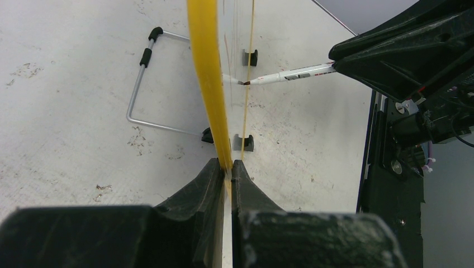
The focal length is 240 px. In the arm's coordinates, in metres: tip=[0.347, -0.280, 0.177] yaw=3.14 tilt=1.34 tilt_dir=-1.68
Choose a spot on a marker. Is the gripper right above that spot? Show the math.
Marker: pixel (323, 69)
Spot straight below the gripper: (173, 202)
Error right in the picture ≈ 0.095 m
Error up in the picture ≈ 0.108 m
Picture right, in the arm's axes = (cos(yaw), sin(yaw)) = (cos(3.14), sin(3.14)) = (-1.000, 0.002)
Picture up, in the arm's axes = (-sin(yaw), cos(yaw)) = (-0.002, -1.000)
Move = error right × picture right + error up × picture up = 0.095 × (-1.000, 0.002) + 0.108 × (-0.002, -1.000) = (-0.095, -0.108) m
New position = tip + move = (0.347, -0.280) + (-0.095, -0.108) = (0.252, -0.388) m
Length of the move = √((-0.095)² + (-0.108)²) = 0.144 m
Lined up (within 0.02 m)? 0.144 ≥ 0.02, so no
